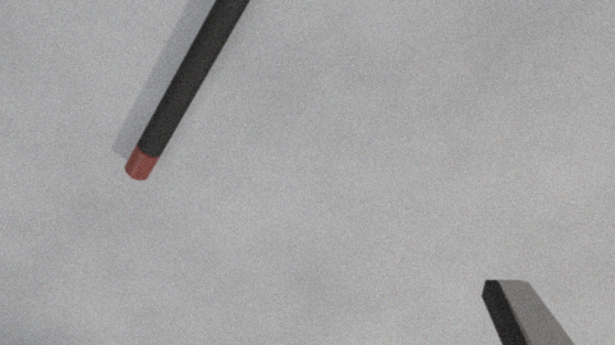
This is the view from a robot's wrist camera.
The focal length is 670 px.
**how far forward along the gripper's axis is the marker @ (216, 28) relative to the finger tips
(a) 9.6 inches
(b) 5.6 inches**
b

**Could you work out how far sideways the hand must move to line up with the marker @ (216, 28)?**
0.3 inches left

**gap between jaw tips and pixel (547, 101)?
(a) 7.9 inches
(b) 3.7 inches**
a

